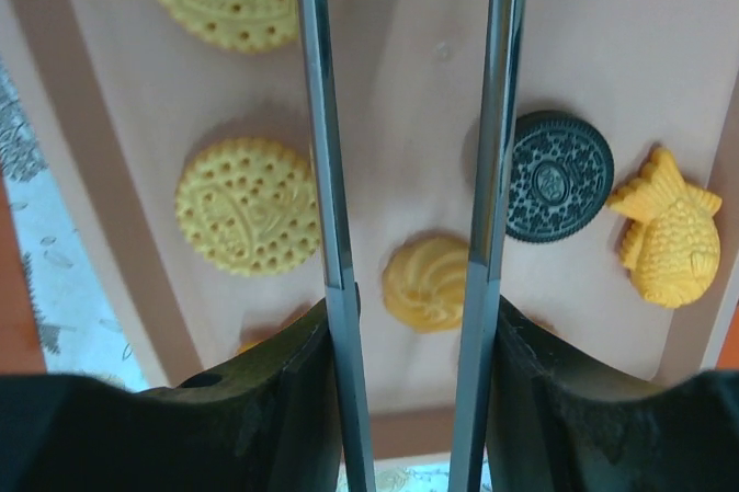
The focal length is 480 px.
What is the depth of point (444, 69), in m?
0.151
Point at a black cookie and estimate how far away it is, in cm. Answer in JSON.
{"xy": [561, 155], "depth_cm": 15.5}
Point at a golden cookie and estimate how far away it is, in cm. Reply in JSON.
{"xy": [246, 190], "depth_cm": 14.9}
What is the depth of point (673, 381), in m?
0.219
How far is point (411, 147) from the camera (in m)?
0.161
